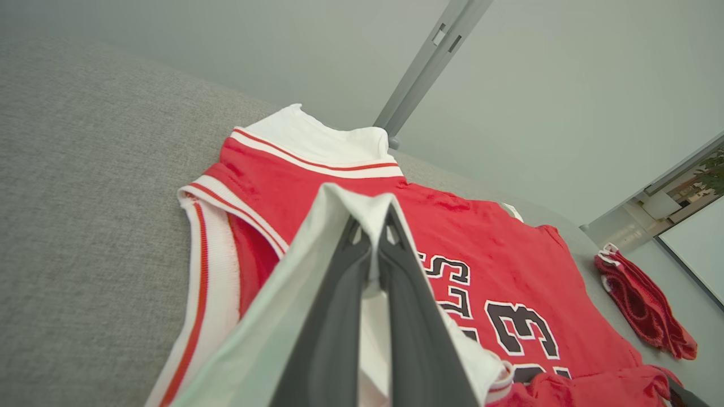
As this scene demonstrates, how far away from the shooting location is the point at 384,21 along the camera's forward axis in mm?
501

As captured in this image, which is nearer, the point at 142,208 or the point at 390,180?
the point at 142,208

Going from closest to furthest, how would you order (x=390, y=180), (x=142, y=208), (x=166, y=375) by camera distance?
(x=166, y=375) → (x=142, y=208) → (x=390, y=180)

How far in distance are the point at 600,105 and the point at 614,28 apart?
212 millimetres

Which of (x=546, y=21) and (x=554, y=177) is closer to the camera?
(x=546, y=21)

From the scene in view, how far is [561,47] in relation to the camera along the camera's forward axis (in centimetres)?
59.4

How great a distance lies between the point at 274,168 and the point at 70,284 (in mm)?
122

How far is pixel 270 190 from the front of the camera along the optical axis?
183 millimetres

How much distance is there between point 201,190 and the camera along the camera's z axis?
15.0 centimetres

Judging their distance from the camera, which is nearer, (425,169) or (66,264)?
(66,264)

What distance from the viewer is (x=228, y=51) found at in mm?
491

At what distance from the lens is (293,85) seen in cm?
55.7

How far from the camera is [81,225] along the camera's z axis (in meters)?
0.122

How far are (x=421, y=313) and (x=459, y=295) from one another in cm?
16.4

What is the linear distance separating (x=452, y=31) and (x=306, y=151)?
1.536ft

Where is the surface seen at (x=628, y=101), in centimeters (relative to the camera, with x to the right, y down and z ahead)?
(72.9, -25.6, 72.1)

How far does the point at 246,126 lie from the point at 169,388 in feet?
0.628

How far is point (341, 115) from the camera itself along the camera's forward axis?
0.621m

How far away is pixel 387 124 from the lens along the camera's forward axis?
66.4cm

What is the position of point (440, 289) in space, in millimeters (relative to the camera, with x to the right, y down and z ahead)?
(58, 70, 203)

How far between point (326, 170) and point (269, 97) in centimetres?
41.4

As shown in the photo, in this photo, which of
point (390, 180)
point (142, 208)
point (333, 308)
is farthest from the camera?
point (390, 180)

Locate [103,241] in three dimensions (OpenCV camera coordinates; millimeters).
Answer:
(-120, 22, 122)
